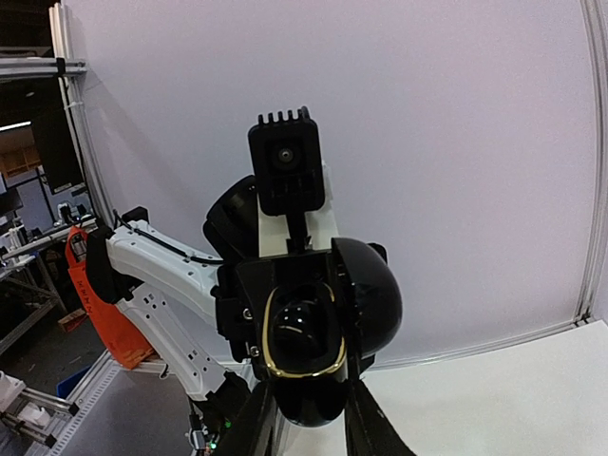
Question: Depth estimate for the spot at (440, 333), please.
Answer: 62.7 centimetres

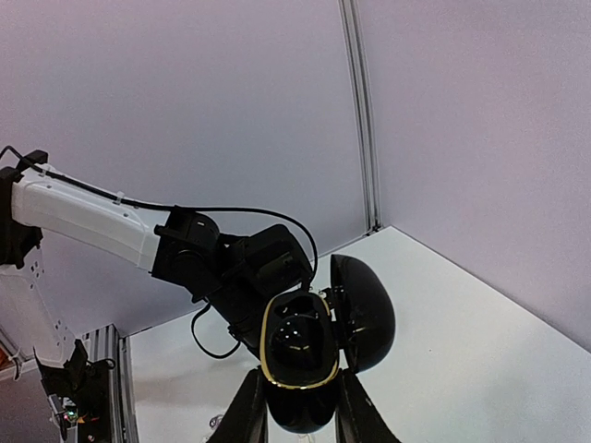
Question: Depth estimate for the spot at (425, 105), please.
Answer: 55.3 centimetres

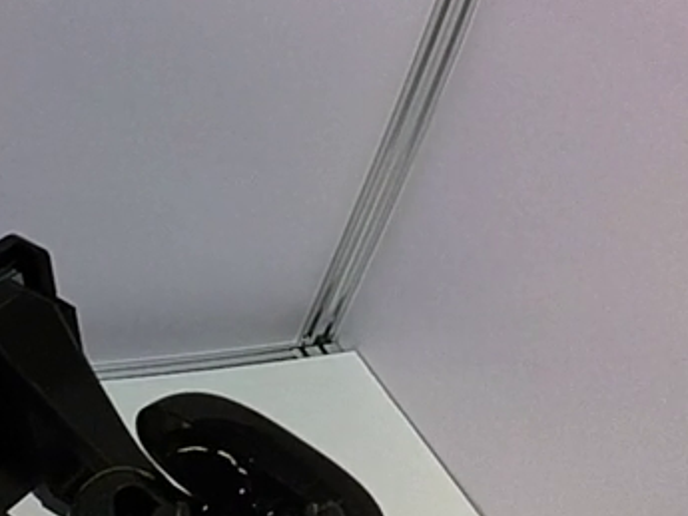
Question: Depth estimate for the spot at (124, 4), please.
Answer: 50.7 centimetres

